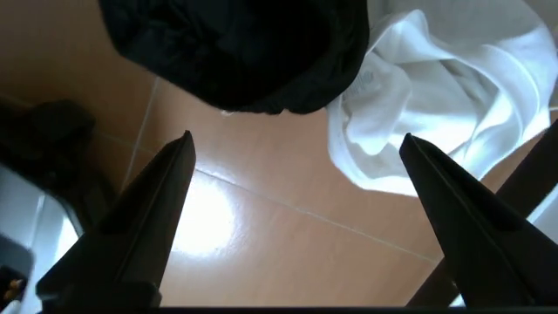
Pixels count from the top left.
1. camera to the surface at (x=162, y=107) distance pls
About 57.3 cm from the camera.
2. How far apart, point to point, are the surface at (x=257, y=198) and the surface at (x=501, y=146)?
About 47.3 cm, straight-line.
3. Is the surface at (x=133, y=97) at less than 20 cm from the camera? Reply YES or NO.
NO
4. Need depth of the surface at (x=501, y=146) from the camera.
Roughly 25.0 cm from the viewpoint.
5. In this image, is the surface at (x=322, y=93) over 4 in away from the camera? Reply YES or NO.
YES
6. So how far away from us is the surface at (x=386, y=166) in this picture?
The surface at (x=386, y=166) sits about 27.2 cm away.
